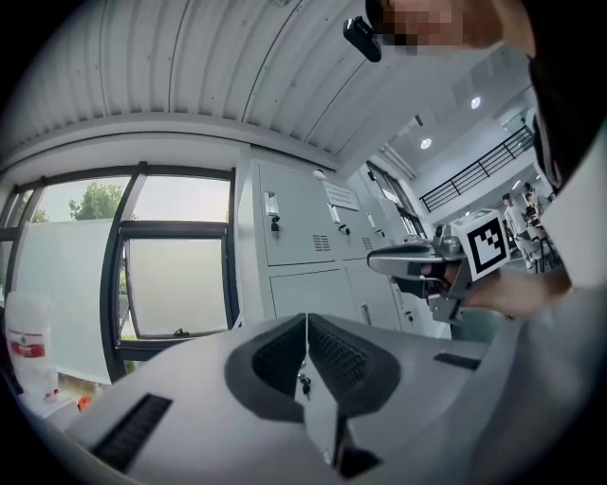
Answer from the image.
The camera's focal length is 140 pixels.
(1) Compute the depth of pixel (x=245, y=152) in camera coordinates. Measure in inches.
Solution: About 45.0 inches
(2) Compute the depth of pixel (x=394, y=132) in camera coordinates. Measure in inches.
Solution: About 44.8 inches
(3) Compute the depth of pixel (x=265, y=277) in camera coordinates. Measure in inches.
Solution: About 14.4 inches
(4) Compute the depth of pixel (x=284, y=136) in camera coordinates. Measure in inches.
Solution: About 52.9 inches
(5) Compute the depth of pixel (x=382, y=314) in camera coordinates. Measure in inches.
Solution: About 20.4 inches
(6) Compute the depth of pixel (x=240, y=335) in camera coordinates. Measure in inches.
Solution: About 2.8 inches
